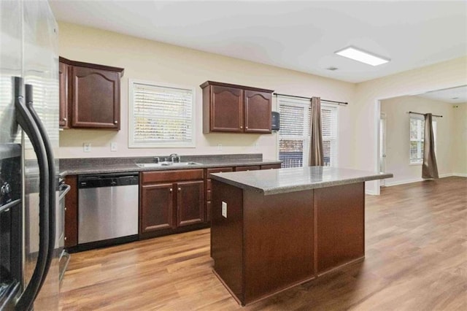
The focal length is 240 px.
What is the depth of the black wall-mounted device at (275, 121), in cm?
459.8
